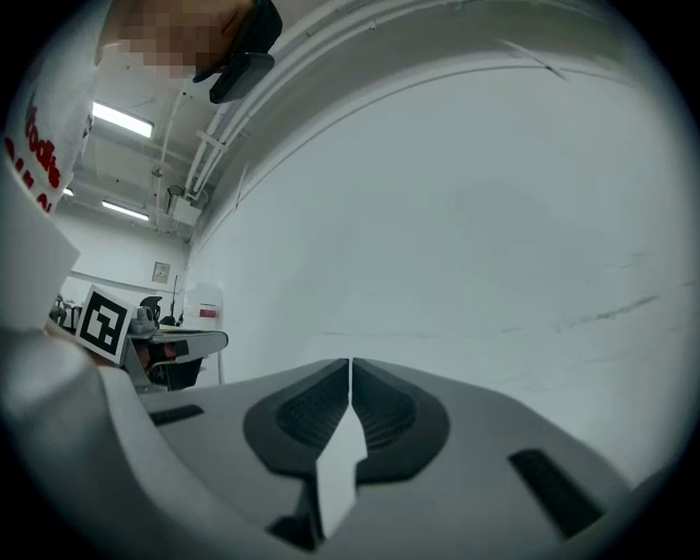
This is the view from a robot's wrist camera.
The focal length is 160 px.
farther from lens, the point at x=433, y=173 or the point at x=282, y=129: point at x=282, y=129
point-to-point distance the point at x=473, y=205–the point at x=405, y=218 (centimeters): 17.0
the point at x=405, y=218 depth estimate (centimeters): 40.6
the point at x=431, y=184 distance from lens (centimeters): 38.2
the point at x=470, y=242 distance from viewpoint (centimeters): 31.1
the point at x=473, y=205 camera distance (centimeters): 31.7
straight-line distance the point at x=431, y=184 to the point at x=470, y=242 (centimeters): 19.2
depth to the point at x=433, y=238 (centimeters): 35.8
